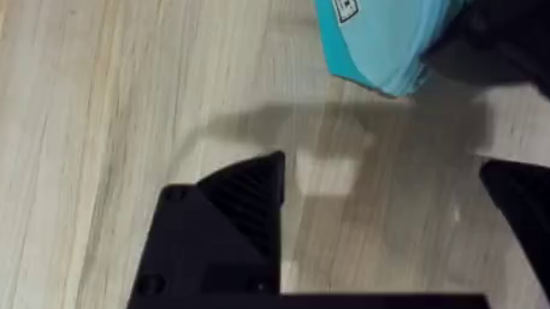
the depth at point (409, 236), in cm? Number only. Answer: 26.4
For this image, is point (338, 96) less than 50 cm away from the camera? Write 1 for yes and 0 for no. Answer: 1
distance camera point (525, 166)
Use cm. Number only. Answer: 18.2
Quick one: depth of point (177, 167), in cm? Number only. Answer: 28.6
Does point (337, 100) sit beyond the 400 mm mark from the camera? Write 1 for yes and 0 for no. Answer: 0
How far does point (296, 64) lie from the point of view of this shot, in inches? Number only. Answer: 10.7
